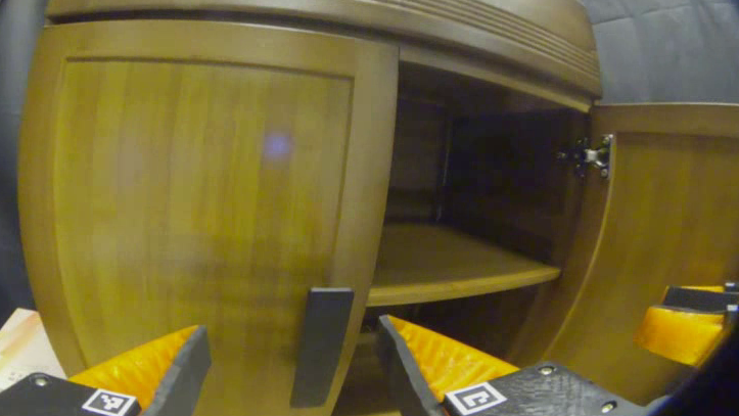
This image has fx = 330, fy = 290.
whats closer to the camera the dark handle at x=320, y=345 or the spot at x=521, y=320 Pretty sure it's the dark handle at x=320, y=345.
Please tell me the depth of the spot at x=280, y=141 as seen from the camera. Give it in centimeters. 20.3 cm or so.
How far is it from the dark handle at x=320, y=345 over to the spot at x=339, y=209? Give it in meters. About 0.118 m apart.
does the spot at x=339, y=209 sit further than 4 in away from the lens Yes.
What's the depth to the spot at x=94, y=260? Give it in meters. Around 0.173 m.
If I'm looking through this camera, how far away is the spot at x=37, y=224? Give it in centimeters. The spot at x=37, y=224 sits about 14.7 cm away.
